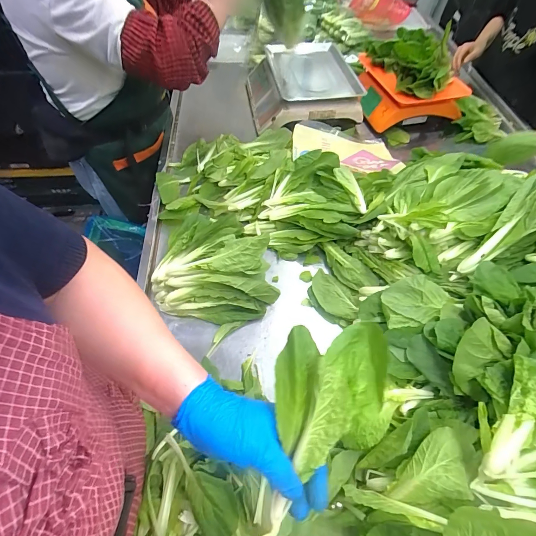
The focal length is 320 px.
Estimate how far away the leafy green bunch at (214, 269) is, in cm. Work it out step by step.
Edges: (151, 289), (278, 289)
Real size: about 24.9 cm
Size in pixels = 278 - 151 = 127 px
Depth = focal length * real size / size in pixels = 320 * 24.9 / 127 = 62.7 cm
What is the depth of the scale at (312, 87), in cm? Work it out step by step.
Edges: (246, 89), (365, 90)
Real size: about 38.6 cm
Size in pixels = sqrt((365 - 246)^2 + (90 - 89)^2) = 119 px
Depth = focal length * real size / size in pixels = 320 * 38.6 / 119 = 103.8 cm
